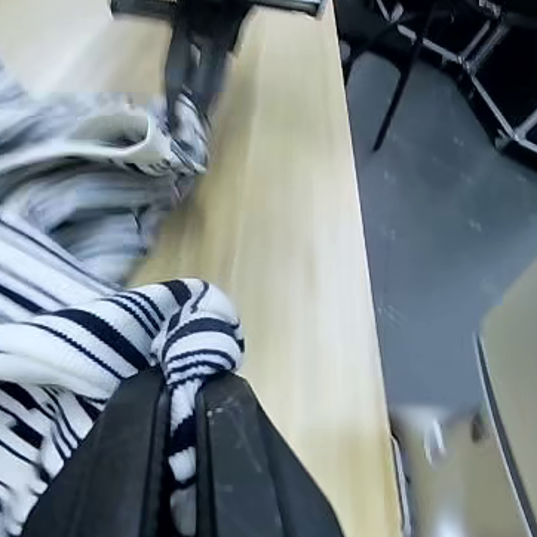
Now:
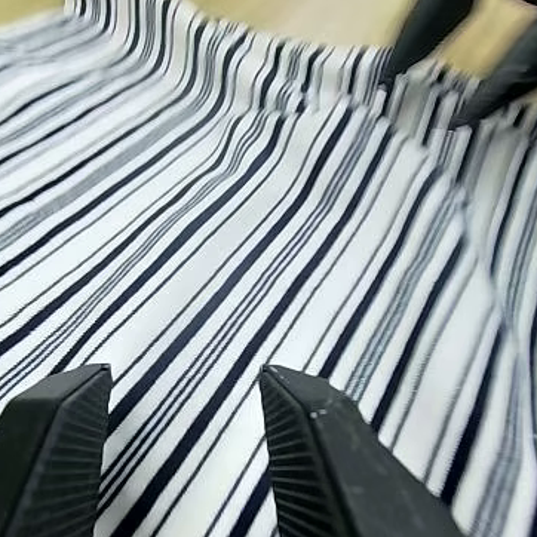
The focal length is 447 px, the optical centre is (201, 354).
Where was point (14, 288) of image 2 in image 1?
out of view
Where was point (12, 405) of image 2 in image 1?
on the gripper
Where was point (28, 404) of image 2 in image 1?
on the gripper
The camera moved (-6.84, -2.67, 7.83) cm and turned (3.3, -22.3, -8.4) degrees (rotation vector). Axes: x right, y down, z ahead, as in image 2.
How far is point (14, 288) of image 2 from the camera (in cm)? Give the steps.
In image 1: out of view, so can't triangulate
Depth by eye ≈ 13.7 cm
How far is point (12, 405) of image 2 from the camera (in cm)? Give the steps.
In image 1: it moves with the camera, so can't triangulate
Depth by eye ≈ 7.0 cm
